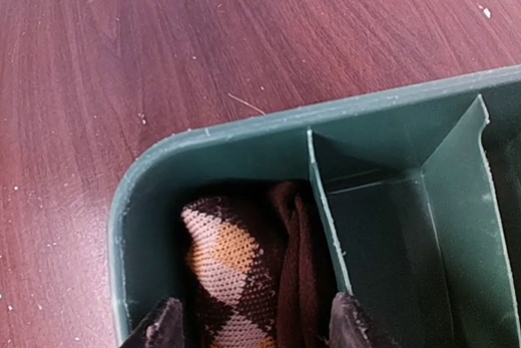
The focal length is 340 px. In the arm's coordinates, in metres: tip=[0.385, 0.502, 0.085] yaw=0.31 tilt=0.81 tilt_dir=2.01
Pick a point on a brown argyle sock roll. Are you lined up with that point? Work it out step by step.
Brown argyle sock roll: pixel (259, 259)
Spot straight below the gripper: (262, 309)
Error right in the picture ≈ -0.001 m
Error up in the picture ≈ 0.017 m
Picture right, in the arm's axes = (cos(yaw), sin(yaw)) = (cos(0.31), sin(0.31)) = (0.952, 0.305)
Picture up, in the arm's axes = (-sin(yaw), cos(yaw)) = (-0.305, 0.952)
Move = error right · picture right + error up · picture up = -0.001 · (0.952, 0.305) + 0.017 · (-0.305, 0.952) = (-0.006, 0.016) m
Goal = tip + move = (0.385, 0.502) + (-0.006, 0.016) = (0.379, 0.518) m
Length of the move = √((-0.006)² + 0.016²) = 0.017 m
Lined up (within 0.02 m)? 0.017 < 0.02, so yes
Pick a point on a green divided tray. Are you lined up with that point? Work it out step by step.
Green divided tray: pixel (438, 179)
Spot straight below the gripper: (262, 309)
Error right in the picture ≈ 0.079 m
Error up in the picture ≈ 0.047 m
Picture right, in the arm's axes = (cos(yaw), sin(yaw)) = (cos(0.31), sin(0.31)) = (0.952, 0.305)
Picture up, in the arm's axes = (-sin(yaw), cos(yaw)) = (-0.305, 0.952)
Move = error right · picture right + error up · picture up = 0.079 · (0.952, 0.305) + 0.047 · (-0.305, 0.952) = (0.061, 0.069) m
Goal = tip + move = (0.385, 0.502) + (0.061, 0.069) = (0.446, 0.571) m
Length of the move = √(0.061² + 0.069²) = 0.092 m
Lined up (within 0.02 m)? 0.092 ≥ 0.02, so no
